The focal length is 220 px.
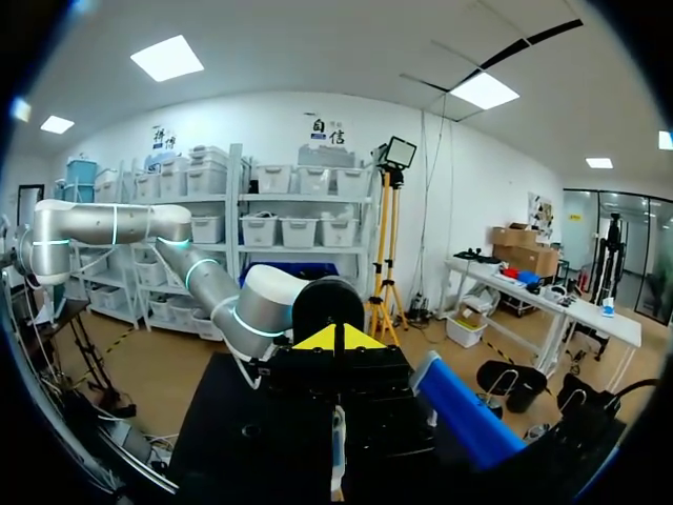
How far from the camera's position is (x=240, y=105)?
1.928 meters

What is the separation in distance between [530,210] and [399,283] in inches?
120.84

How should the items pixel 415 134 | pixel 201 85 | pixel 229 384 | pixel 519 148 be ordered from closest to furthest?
pixel 229 384 → pixel 201 85 → pixel 415 134 → pixel 519 148

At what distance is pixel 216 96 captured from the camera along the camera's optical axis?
1837 millimetres

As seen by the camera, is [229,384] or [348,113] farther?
[348,113]

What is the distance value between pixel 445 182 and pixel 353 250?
1.643 m

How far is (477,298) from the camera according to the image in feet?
8.232

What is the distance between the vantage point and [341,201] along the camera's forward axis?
1.766 m

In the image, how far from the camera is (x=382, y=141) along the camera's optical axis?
2.293 meters

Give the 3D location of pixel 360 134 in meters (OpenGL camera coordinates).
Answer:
(0.211, 1.243, -2.236)

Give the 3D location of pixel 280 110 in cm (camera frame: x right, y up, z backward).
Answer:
(-66.3, 147.4, -203.3)

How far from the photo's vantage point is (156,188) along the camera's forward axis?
146.4cm

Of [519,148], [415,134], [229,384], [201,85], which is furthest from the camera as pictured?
[519,148]

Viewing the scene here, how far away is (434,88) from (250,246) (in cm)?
239.1

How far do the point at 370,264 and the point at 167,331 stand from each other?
2.238 meters

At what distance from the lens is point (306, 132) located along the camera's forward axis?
2.129m

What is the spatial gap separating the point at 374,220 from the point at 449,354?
1.474 meters

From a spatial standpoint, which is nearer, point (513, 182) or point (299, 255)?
point (299, 255)

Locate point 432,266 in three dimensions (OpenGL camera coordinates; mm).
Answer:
(1172, -261, -2667)

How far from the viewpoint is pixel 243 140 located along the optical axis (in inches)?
79.37

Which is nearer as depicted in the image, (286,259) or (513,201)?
(286,259)

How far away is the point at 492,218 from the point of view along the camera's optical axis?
2787mm

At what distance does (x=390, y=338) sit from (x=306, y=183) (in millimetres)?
1691
